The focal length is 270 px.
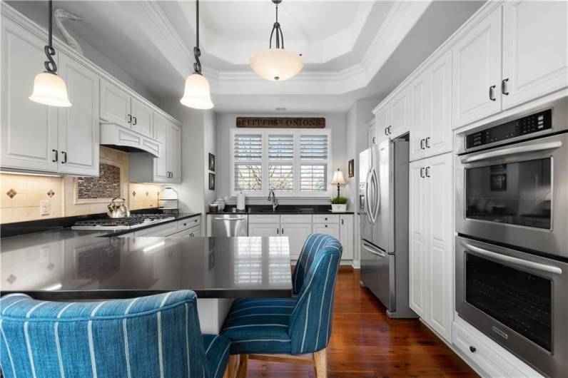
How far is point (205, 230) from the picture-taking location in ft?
14.1

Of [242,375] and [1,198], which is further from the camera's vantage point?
[1,198]

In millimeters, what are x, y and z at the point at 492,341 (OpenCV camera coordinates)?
(1164, 853, 1489)

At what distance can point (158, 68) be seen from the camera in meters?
3.11

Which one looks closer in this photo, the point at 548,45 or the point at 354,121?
the point at 548,45

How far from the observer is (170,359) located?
1.87ft

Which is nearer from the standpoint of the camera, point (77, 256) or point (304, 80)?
point (77, 256)

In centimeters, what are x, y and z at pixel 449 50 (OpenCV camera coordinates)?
(118, -98, 190)

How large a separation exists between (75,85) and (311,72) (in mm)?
2784

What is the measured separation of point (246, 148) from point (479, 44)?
382cm

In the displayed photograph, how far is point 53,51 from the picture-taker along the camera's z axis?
1289 mm

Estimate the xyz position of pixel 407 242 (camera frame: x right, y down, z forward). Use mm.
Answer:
(1202, 516, 2584)

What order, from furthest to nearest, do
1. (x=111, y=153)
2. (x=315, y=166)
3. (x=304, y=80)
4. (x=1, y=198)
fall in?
(x=315, y=166)
(x=304, y=80)
(x=111, y=153)
(x=1, y=198)

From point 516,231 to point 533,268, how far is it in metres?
0.19

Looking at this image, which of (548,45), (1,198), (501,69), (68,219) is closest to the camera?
(548,45)

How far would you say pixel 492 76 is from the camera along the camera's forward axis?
59.7 inches

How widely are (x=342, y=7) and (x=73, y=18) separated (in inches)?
96.8

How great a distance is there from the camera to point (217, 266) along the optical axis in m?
1.10

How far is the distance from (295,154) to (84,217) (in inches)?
130

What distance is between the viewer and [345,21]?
3.03 meters

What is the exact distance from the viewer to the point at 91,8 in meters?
2.12

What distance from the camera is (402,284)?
2.59m

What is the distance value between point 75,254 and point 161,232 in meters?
1.63
